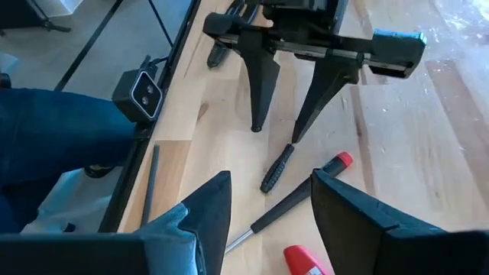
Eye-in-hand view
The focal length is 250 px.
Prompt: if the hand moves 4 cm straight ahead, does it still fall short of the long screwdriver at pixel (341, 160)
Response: yes

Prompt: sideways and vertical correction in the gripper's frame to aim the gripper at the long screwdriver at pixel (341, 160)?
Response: right by 7.2 cm, down by 4.1 cm

